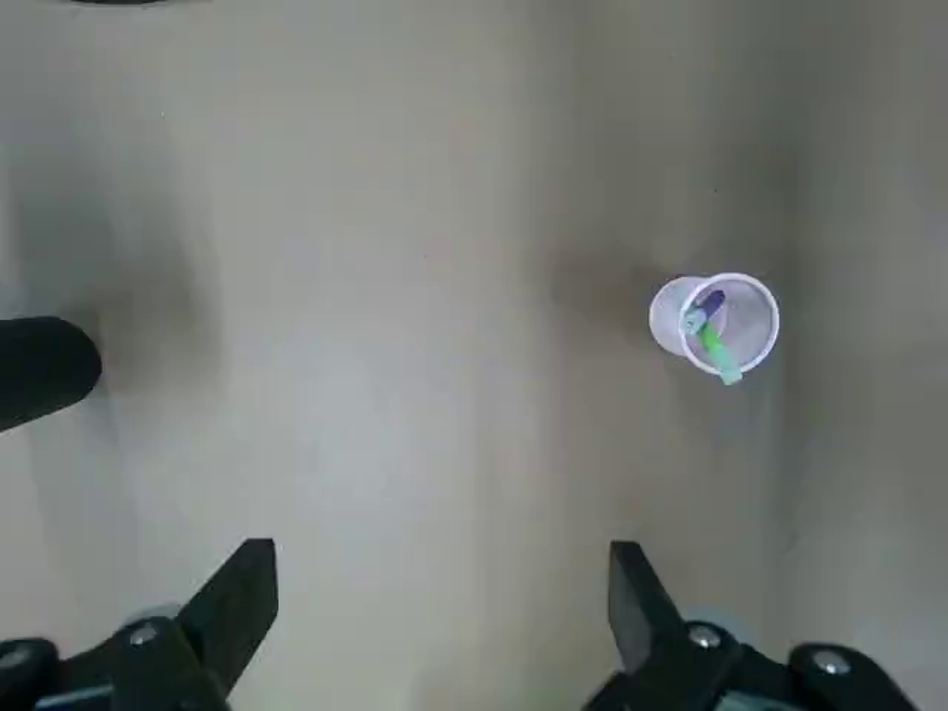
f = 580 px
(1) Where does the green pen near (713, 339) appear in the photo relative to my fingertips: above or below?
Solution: above
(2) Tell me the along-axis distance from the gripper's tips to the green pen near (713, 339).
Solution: approximately 0.386 m
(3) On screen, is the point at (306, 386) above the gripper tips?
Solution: yes
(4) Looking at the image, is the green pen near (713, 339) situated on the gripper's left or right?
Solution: right
